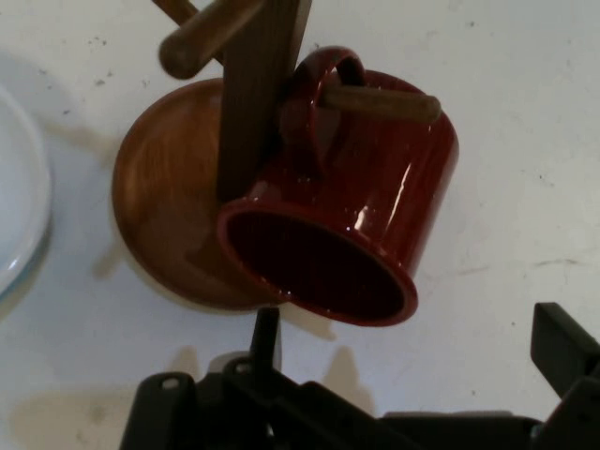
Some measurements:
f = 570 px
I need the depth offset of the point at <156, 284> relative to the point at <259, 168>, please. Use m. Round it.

By about 0.07 m.

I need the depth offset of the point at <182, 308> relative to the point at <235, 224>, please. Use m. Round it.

By about 0.06 m.

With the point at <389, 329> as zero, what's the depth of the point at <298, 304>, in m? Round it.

-0.05 m.

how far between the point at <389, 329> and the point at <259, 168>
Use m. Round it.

roughly 0.14 m

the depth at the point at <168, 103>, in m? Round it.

It's 0.35 m away.

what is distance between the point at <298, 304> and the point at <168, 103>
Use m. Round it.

~0.15 m

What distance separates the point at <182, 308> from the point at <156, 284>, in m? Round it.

roughly 0.02 m

